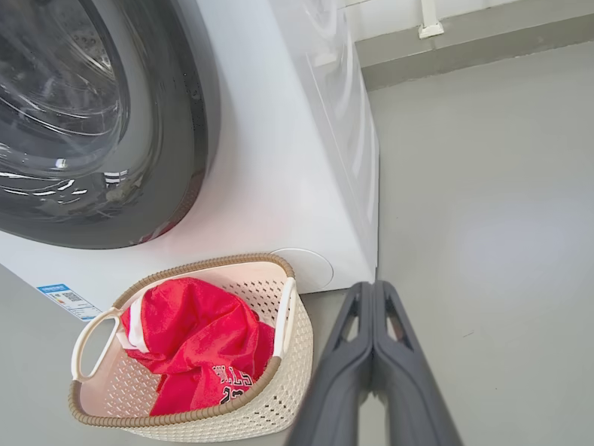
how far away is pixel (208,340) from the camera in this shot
Pixel (208,340) is at a depth of 52.5 cm.
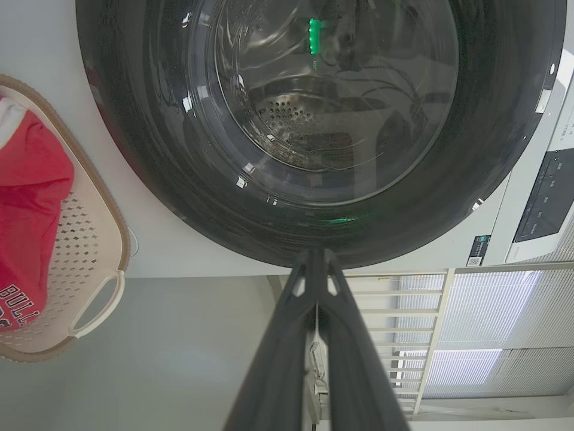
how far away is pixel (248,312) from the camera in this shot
Pixel (248,312) is at a depth of 142.4 cm.
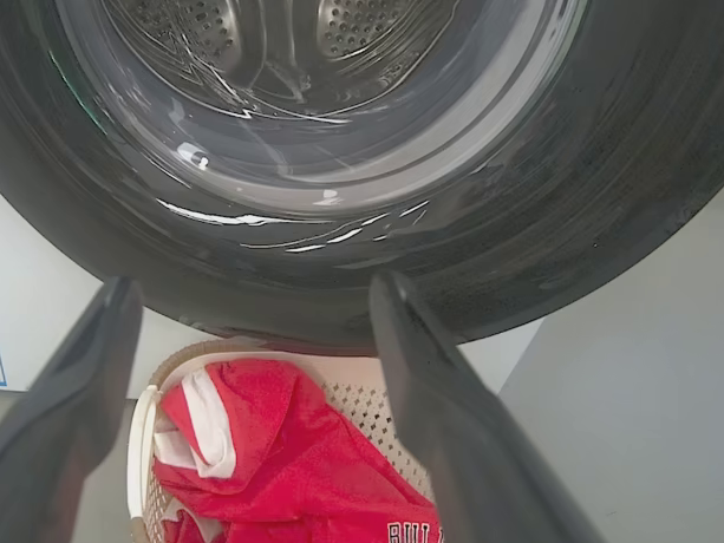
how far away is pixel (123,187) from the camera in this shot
Pixel (123,187) is at a depth of 40.1 cm.
